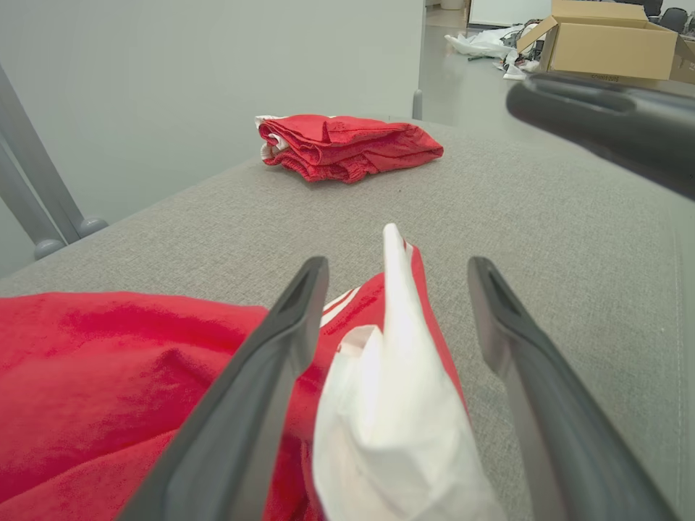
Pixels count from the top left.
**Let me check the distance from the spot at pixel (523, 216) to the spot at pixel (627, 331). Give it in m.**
0.136 m

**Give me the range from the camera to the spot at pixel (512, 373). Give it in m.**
0.072 m

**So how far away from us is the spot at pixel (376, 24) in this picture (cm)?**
93.1 cm

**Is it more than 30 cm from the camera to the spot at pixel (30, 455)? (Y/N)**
N

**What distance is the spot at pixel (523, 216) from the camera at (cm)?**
32.4 cm

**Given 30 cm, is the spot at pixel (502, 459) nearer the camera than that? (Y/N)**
Y

